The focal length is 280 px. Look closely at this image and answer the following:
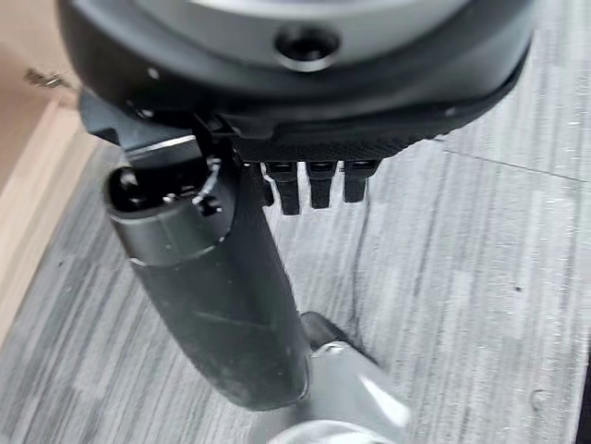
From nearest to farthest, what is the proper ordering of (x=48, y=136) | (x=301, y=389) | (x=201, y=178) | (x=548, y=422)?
(x=201, y=178), (x=301, y=389), (x=548, y=422), (x=48, y=136)

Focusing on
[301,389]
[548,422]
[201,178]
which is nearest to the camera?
[201,178]

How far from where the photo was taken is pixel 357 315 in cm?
47.1

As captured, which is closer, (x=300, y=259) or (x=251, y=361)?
(x=251, y=361)

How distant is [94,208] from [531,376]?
82.9 centimetres

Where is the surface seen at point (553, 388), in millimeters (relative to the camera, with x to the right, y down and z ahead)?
(400, 242, 424)

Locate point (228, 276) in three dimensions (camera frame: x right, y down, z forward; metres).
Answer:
(-0.016, 0.011, 0.067)

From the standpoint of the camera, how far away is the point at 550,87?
525 mm

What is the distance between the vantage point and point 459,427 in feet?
1.394

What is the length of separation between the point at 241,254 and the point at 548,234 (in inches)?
23.54

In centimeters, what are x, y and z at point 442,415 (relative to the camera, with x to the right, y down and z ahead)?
(22.8, 28.5, 43.1)

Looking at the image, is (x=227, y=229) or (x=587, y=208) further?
(x=587, y=208)

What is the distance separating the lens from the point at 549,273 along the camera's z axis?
18.05 inches

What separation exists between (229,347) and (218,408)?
1.561 feet

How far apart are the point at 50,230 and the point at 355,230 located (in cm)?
60.1

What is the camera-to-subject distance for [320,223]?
1.677ft

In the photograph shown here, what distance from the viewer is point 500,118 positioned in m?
0.522

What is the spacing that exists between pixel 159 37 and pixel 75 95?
0.655 metres

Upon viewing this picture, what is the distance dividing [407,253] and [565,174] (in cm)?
31.4

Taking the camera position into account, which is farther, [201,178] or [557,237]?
[557,237]

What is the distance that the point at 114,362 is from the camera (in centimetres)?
49.1

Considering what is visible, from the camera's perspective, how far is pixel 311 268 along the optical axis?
0.495 m

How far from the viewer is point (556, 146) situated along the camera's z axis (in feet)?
1.641
